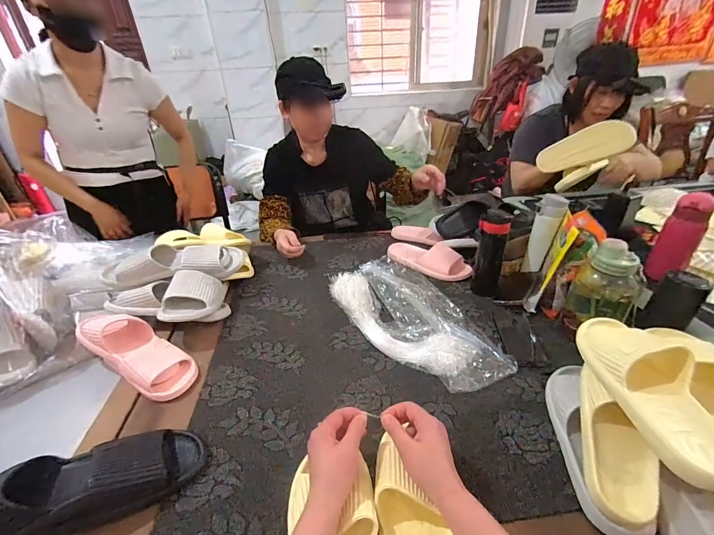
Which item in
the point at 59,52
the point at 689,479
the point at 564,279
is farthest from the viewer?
the point at 59,52

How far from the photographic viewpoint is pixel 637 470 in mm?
429

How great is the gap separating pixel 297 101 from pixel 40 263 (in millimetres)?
835

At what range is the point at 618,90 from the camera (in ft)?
3.667

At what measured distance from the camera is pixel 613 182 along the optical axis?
3.755ft

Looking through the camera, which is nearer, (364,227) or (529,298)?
(529,298)

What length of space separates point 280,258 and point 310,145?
0.428m

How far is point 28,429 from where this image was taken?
0.589 m

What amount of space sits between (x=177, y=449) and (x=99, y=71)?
113.1cm

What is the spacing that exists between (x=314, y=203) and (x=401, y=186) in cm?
32.3

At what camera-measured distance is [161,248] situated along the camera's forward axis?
0.865 meters

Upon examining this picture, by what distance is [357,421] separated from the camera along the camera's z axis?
1.527 ft

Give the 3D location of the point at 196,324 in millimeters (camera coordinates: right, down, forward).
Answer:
(-377, 134, 810)

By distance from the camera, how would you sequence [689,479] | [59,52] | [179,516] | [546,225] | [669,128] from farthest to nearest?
[669,128] → [59,52] → [546,225] → [179,516] → [689,479]

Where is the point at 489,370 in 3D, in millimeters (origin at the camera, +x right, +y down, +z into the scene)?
(255, 197, 648)

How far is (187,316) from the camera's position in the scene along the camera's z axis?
0.723m

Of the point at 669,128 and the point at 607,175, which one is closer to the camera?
the point at 607,175

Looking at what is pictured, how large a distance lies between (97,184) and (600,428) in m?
1.498

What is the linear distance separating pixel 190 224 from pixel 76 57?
1.999ft

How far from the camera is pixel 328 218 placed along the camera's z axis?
4.264 feet

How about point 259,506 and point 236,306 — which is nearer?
point 259,506

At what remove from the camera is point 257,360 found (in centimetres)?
70.0

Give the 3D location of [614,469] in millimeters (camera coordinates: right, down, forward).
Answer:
(335, 263, 435)
